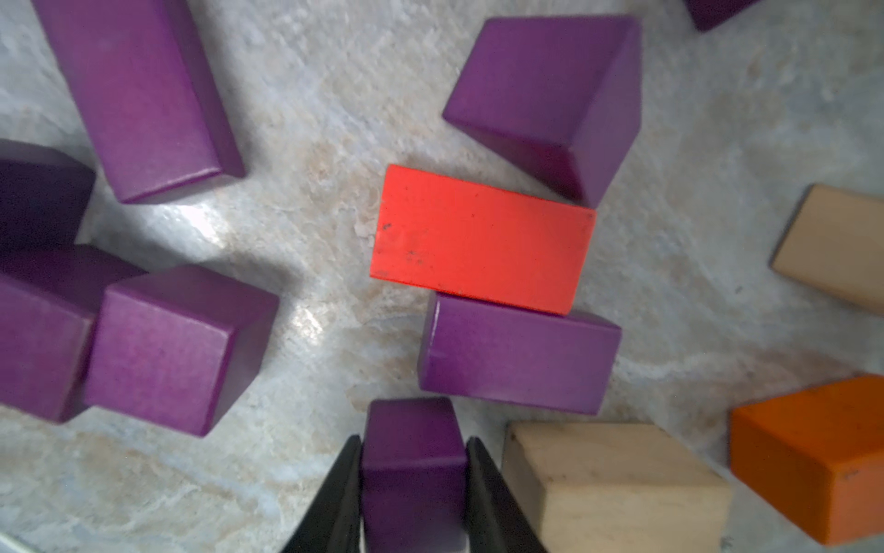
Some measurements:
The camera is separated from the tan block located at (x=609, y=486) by 8.9 centimeters.
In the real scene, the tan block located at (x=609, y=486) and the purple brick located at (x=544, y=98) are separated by 10.1 centimeters, point to point.
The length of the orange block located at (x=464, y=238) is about 5.8 centimeters.
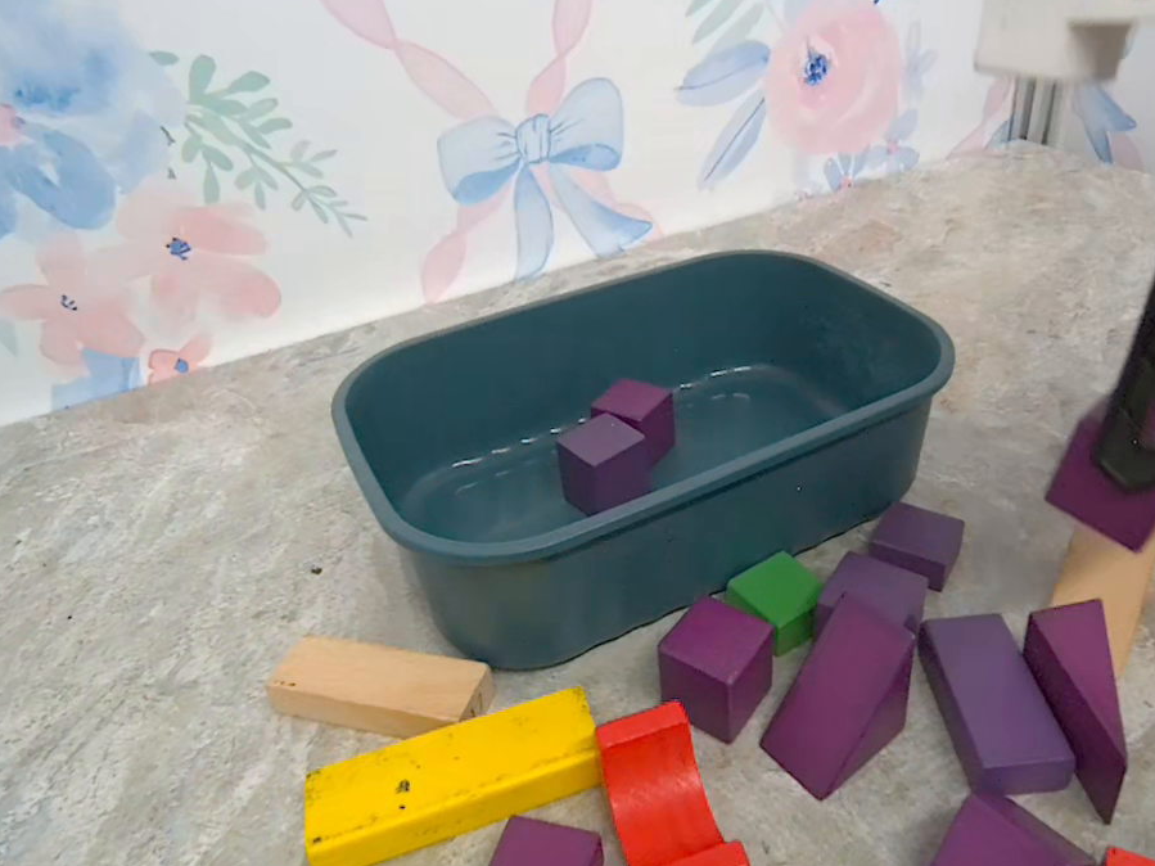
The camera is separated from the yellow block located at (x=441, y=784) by 26.4 centimeters.
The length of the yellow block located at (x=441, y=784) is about 8.8 centimeters.
